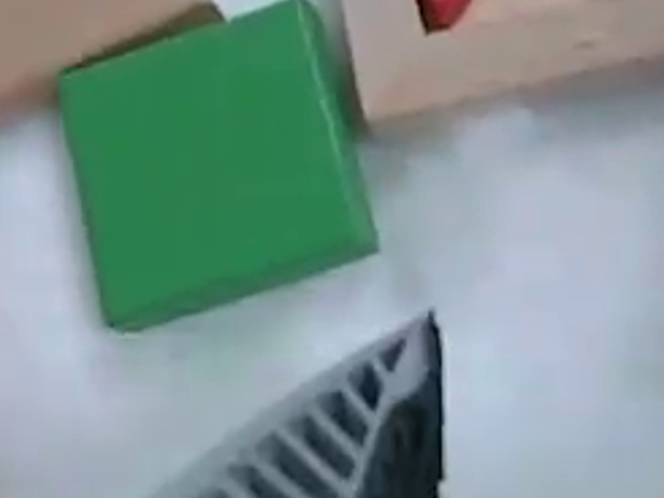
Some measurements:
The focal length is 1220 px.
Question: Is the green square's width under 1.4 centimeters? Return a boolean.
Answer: false

